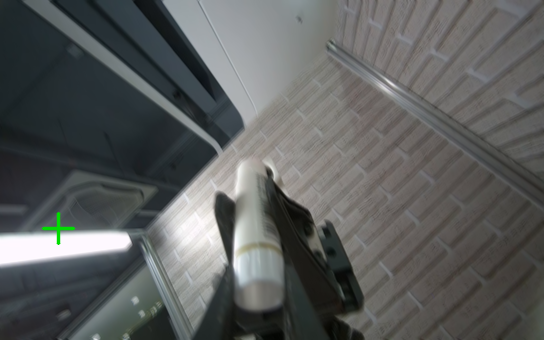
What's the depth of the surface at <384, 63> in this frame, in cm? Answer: 66.3
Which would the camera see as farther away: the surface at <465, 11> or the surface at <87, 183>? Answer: surface at <87, 183>
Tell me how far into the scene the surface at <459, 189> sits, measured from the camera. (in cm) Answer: 59.7
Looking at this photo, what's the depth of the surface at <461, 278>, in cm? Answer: 54.5
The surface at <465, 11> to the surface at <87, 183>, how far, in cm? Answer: 227.8
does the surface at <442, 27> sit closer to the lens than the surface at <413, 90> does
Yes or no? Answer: yes
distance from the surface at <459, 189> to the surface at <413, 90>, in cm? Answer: 30.9
